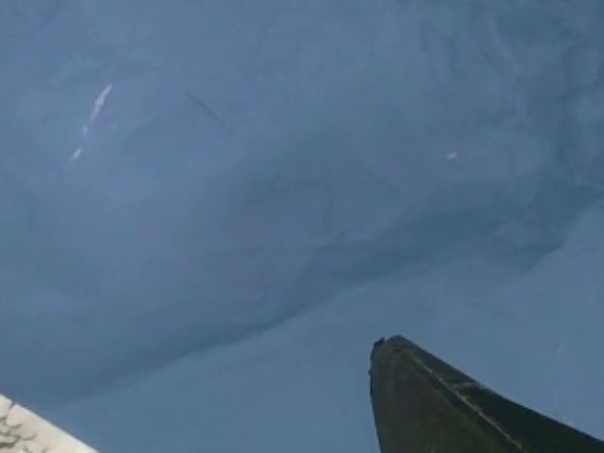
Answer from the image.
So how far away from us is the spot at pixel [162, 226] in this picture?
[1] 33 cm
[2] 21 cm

[1]

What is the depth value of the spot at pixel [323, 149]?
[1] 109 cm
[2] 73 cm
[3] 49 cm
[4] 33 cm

[4]

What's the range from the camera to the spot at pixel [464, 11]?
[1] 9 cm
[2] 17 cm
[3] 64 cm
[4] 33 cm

[4]

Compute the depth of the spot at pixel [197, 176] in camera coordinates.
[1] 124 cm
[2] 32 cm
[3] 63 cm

[2]

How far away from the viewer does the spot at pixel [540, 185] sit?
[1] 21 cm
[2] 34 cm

[2]

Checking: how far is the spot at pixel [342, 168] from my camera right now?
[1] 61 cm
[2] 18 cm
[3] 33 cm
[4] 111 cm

[3]

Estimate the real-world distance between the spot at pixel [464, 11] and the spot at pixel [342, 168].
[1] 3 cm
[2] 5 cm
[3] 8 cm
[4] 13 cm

[3]

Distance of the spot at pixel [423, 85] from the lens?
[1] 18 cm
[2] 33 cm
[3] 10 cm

[2]

